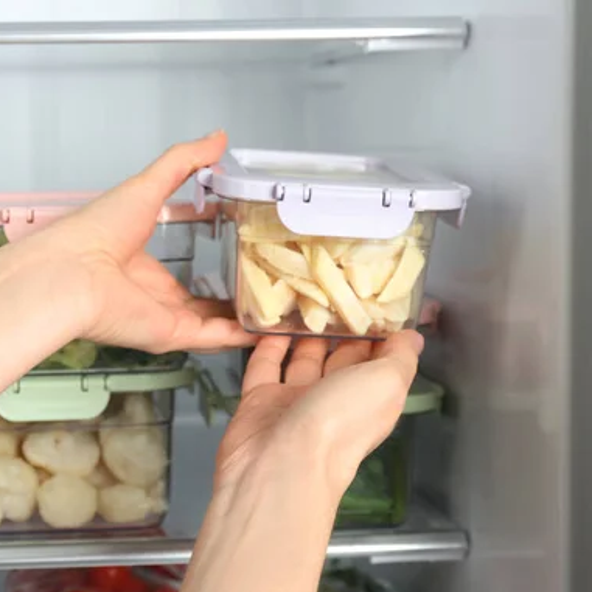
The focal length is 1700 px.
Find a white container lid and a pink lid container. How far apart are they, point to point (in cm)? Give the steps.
White container lid: at (331, 190), depth ≈ 79.0 cm
Pink lid container: at (27, 210), depth ≈ 89.0 cm
Offset in the image plane ≈ 14.7 cm
Depth offset = 89.0 − 79.0 = 10.0 cm
Distance = √(offset in the image plane² + depth offset²) = √(14.7² + 10.0²) = 17.8 cm
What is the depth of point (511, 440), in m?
0.84
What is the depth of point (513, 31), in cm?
82.2
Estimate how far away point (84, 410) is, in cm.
90.6
